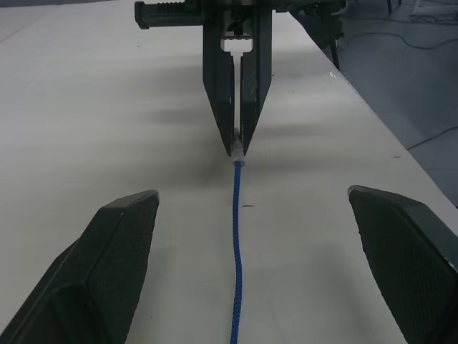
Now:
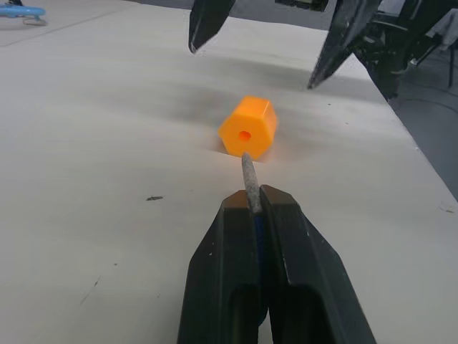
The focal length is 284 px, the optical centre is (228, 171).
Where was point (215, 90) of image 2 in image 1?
[158, 91]
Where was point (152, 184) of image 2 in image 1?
hidden
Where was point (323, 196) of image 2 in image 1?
[283, 175]
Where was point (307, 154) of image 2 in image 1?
[261, 136]
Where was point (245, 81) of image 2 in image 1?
[187, 72]
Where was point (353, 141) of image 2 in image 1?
[302, 109]
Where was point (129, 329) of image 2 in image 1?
out of view
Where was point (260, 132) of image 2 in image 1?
moved
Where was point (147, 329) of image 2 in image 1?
out of view
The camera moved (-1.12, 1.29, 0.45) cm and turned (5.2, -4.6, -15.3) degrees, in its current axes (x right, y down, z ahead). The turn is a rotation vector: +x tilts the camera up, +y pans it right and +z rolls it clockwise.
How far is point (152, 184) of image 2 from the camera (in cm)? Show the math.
Same point in image 1: hidden, so can't triangulate
Depth ≈ 14.5 cm
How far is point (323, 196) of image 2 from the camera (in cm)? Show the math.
Same point in image 1: (283, 175)
Lens distortion: small
With the camera's turn undone = (283, 175) rotated by (-5.2, 4.6, 15.3) degrees = (301, 219)
Disparity in y = 219 − 196 = 23 px
Pixels from centre = 219 − 171 = 48 px
Depth = (focal length × move down − pixels from centre × move ahead) ÷ disparity = (284 × 1.29 − 48 × 0.45) ÷ 23 = (366.36 − 21.6) ÷ 23 = 344.76 ÷ 23 = 15.0 cm
